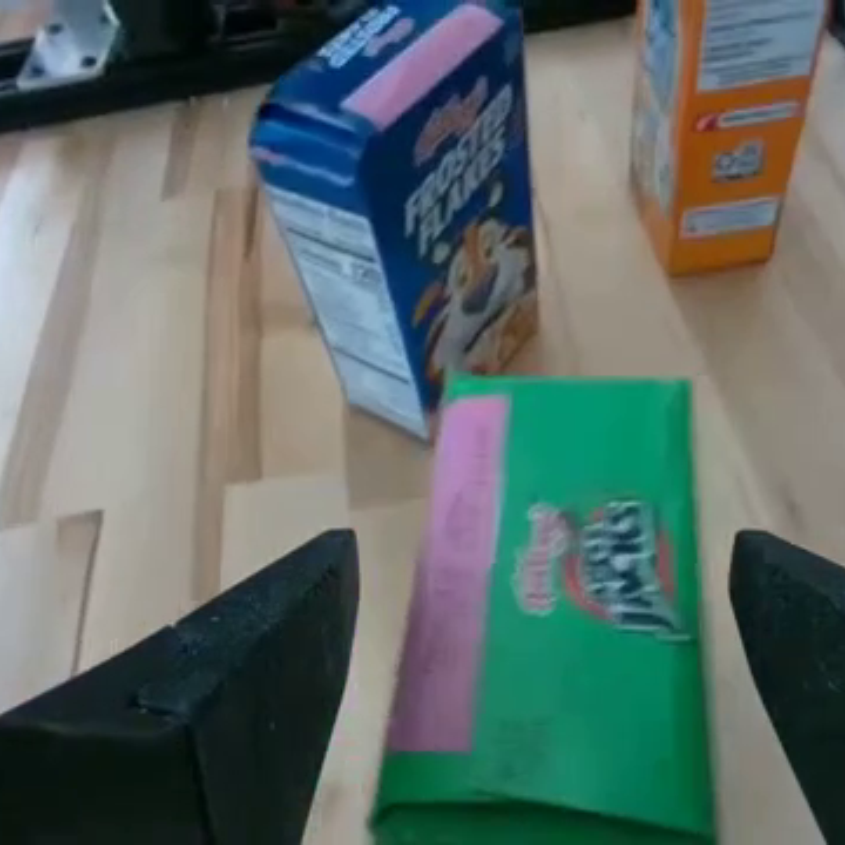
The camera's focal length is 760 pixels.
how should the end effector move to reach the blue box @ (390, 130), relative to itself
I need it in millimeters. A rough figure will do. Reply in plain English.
To get to the blue box @ (390, 130): 31 millimetres to the left, 61 millimetres up and 96 millimetres forward.
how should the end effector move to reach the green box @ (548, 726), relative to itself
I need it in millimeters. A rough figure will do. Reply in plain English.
To get to the green box @ (548, 726): 2 millimetres to the left, 9 millimetres down and 24 millimetres back.
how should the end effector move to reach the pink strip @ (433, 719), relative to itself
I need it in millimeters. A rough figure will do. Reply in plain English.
To get to the pink strip @ (433, 719): 16 millimetres to the left, 10 millimetres down and 21 millimetres back.
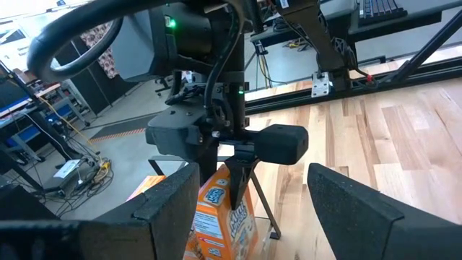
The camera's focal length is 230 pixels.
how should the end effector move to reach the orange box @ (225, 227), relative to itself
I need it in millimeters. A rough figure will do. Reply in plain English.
To get to the orange box @ (225, 227): 19 millimetres to the left, 138 millimetres down and 118 millimetres forward.
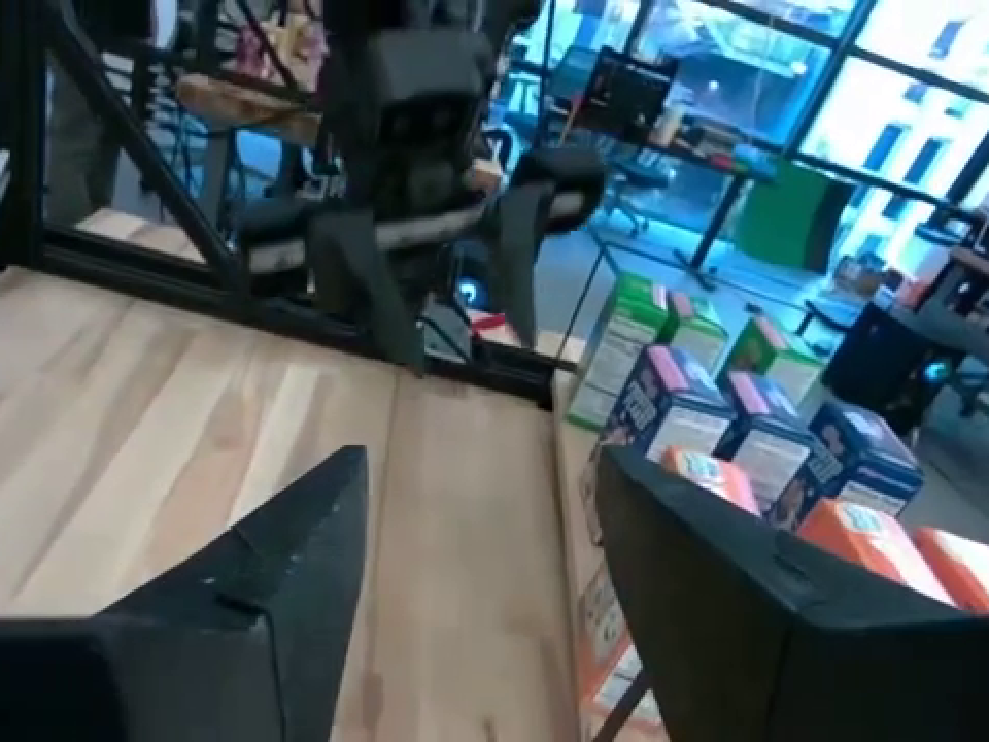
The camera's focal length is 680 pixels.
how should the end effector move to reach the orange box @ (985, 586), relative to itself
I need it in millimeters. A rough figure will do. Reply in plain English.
To get to the orange box @ (985, 586): 246 millimetres to the right, 149 millimetres down and 160 millimetres forward.
